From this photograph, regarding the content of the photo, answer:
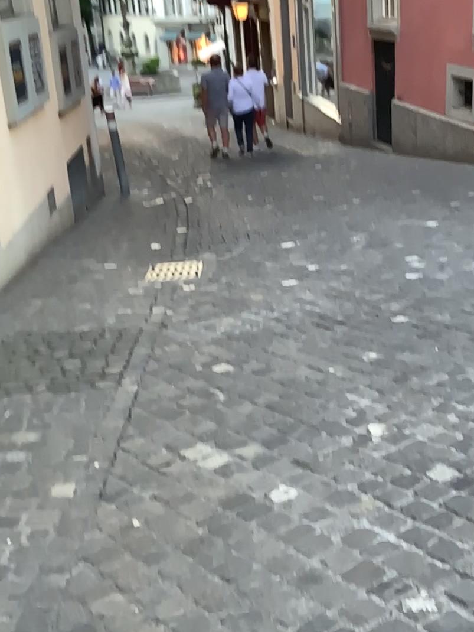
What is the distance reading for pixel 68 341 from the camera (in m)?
4.96

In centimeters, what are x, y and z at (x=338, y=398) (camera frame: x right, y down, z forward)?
(41, 33, 380)

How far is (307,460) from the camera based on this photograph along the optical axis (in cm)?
325

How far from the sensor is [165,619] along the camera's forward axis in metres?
2.42

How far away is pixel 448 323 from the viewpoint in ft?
15.2

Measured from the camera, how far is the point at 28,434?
375 cm

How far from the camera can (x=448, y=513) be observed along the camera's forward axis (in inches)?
110

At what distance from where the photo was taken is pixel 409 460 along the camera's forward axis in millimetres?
3166

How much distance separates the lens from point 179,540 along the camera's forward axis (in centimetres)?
281

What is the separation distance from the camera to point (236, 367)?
4.28 meters
